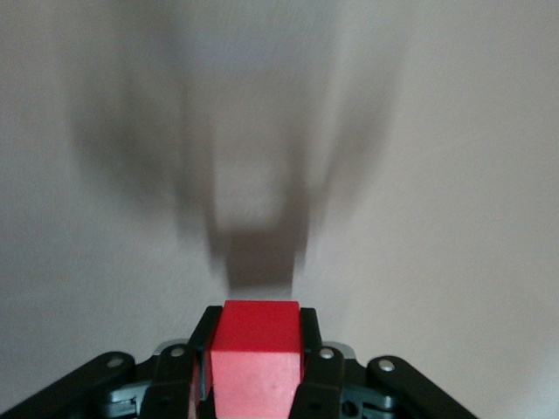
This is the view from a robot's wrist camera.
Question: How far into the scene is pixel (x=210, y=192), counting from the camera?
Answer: 16.5 cm

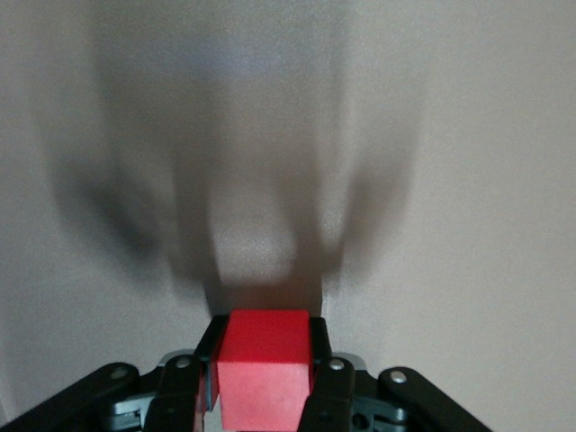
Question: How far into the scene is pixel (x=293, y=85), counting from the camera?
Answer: 12.8 cm

